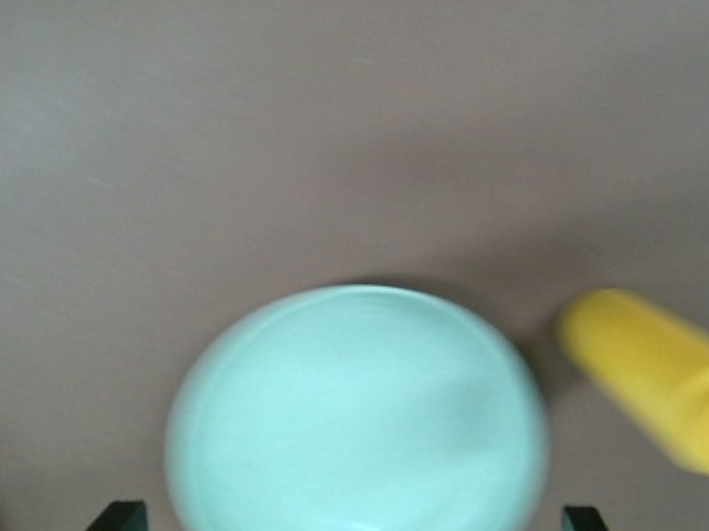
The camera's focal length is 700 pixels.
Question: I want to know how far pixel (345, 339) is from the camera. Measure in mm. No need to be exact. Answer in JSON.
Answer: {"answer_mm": 391}

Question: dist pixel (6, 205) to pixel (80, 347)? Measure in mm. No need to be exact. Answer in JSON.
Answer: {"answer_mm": 84}

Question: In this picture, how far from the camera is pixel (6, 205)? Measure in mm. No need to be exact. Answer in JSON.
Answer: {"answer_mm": 375}

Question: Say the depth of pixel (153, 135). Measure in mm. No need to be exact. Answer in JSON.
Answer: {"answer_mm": 369}

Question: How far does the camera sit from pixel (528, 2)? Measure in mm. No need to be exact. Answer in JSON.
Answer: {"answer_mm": 360}

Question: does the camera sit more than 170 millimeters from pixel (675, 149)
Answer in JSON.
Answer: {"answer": true}

